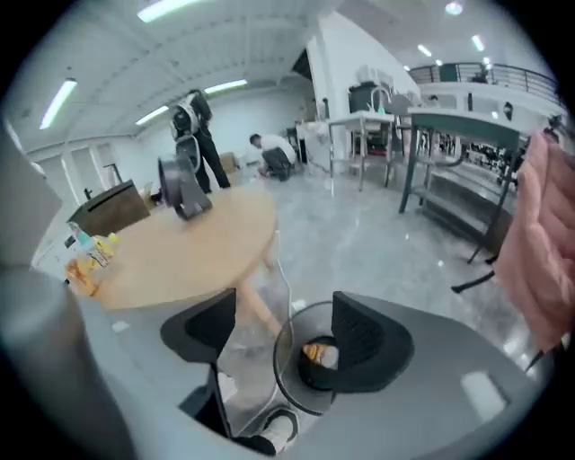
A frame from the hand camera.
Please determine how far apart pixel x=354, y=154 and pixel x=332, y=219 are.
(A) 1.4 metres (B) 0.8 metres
A

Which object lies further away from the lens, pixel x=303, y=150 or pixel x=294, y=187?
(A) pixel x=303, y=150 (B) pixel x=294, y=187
A

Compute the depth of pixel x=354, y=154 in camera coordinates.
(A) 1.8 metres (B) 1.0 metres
A

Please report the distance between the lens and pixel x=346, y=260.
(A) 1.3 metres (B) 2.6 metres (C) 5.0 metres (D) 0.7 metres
D

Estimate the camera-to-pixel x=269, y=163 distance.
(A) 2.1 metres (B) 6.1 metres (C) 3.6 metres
A

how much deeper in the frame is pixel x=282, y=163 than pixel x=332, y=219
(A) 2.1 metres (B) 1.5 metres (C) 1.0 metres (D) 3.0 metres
C

